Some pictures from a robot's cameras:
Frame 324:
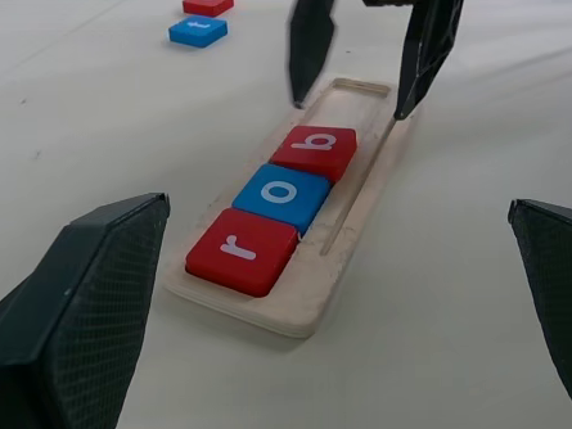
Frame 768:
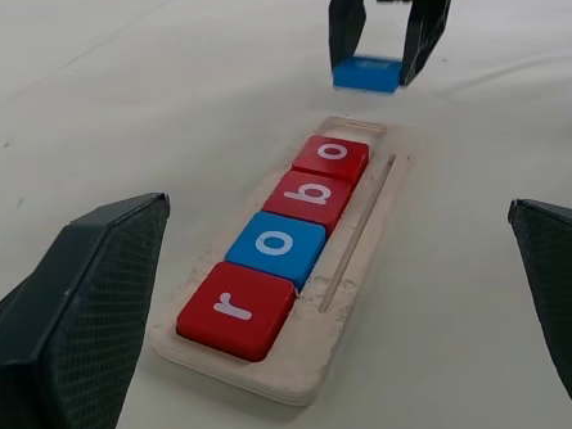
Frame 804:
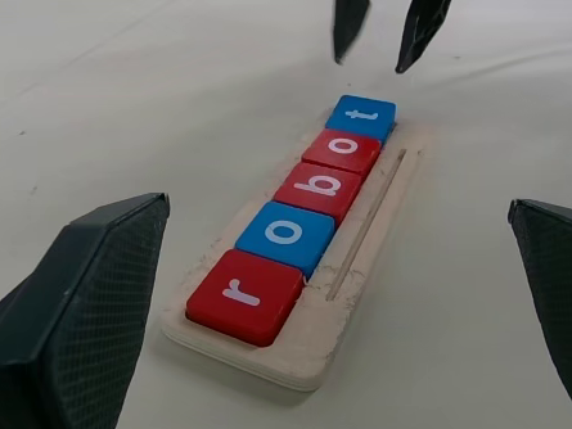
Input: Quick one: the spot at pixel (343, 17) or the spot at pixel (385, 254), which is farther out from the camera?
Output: the spot at pixel (343, 17)
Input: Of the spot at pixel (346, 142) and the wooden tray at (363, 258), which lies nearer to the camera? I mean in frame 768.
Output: the wooden tray at (363, 258)
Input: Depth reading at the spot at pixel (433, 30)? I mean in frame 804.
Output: 271 millimeters
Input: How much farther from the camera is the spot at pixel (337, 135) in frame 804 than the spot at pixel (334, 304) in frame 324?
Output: 80 millimeters
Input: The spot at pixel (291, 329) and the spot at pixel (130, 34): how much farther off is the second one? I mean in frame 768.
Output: 251 millimeters
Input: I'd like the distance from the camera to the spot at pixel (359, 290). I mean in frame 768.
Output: 181 millimeters
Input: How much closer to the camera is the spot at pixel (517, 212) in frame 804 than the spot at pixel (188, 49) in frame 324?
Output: 226 millimeters
